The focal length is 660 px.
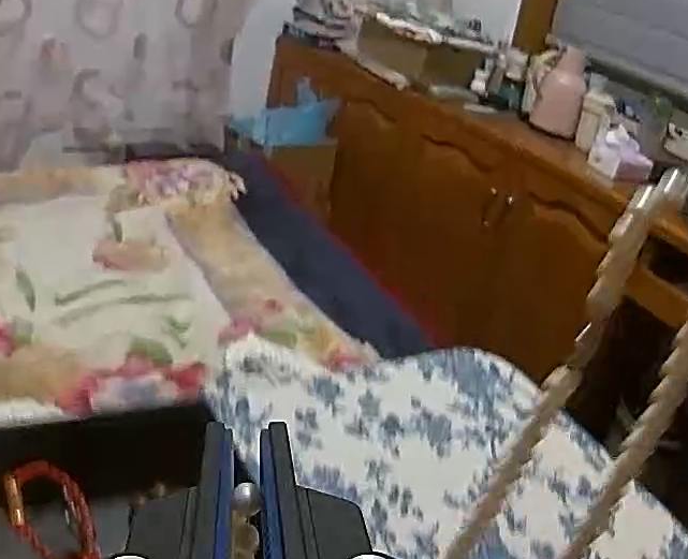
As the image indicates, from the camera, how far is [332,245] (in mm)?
1346

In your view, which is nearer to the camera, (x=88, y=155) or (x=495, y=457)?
(x=495, y=457)

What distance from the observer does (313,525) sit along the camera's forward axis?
89 mm

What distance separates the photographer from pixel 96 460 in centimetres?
32.2

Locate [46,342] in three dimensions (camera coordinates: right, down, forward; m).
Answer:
(-0.414, 0.090, 0.858)

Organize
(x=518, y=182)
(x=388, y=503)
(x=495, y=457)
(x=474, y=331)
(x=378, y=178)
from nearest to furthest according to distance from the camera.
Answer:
(x=388, y=503)
(x=495, y=457)
(x=518, y=182)
(x=474, y=331)
(x=378, y=178)

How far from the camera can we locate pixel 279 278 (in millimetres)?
1186

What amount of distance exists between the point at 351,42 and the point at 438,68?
378mm

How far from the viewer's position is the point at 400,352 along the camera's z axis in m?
1.066

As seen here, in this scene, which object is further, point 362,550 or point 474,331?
point 474,331

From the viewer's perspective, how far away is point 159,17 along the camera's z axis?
197.7 centimetres

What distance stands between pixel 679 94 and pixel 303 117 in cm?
114.5

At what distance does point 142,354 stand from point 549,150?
3.731 feet

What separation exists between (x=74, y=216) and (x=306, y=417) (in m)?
0.940

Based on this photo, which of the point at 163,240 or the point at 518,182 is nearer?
the point at 163,240

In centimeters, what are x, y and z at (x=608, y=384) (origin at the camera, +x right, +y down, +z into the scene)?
(65.5, 25.4, 152.4)

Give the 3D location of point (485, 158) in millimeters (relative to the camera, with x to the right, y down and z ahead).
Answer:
(365, -305, 1641)

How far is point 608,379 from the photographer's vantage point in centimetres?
151.5

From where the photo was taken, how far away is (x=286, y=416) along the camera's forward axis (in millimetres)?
440

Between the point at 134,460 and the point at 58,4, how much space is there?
1884 millimetres

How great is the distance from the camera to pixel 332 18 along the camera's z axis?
2.146 metres

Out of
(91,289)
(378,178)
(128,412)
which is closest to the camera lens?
(128,412)

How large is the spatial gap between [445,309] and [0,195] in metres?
1.166
